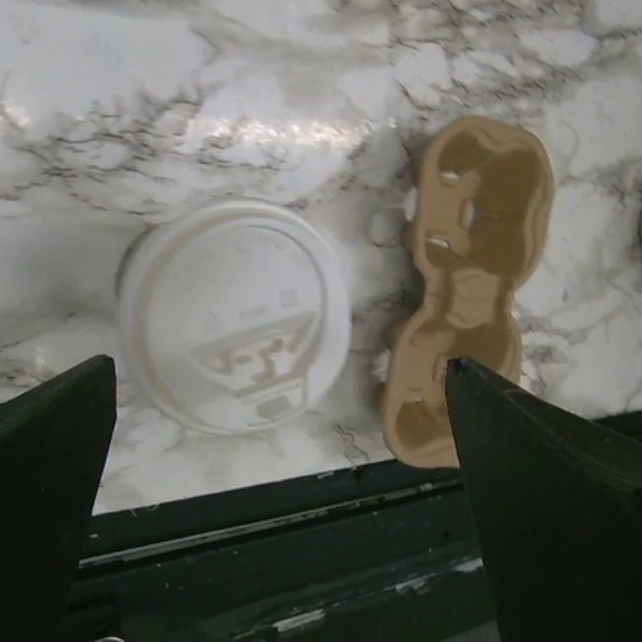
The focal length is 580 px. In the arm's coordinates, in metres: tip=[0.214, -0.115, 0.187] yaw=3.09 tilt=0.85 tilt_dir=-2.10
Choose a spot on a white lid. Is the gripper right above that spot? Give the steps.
White lid: pixel (234, 312)
Going straight down, the gripper lands at: (208, 325)
Gap right in the image ≈ 0.009 m
Gap up in the image ≈ 0.003 m
Image right, in the arm's axes = (cos(yaw), sin(yaw)) = (cos(3.09), sin(3.09)) = (-0.999, 0.052)
Image up, in the arm's axes = (-sin(yaw), cos(yaw)) = (-0.052, -0.999)
Move = gap right * image right + gap up * image up = 0.009 * (-0.999, 0.052) + 0.003 * (-0.052, -0.999) = (-0.009, -0.003) m
New position = tip + move = (0.214, -0.115) + (-0.009, -0.003) = (0.205, -0.118) m
Distance to move = sqrt((-0.009)^2 + (-0.003)^2) = 0.009 m
Lined up (within 0.02 m)? 0.009 < 0.02, so yes
